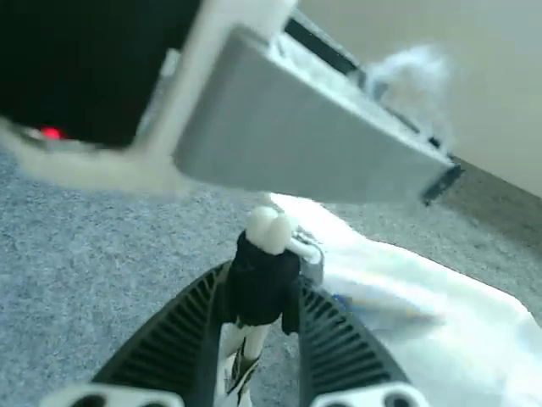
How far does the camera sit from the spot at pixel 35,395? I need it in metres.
0.205m
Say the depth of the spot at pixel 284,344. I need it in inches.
9.7in
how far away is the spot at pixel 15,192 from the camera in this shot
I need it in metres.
0.335m
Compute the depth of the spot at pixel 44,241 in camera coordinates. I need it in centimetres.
29.4cm
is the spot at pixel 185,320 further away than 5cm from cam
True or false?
true
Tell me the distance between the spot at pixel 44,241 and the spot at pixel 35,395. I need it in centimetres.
12.6cm
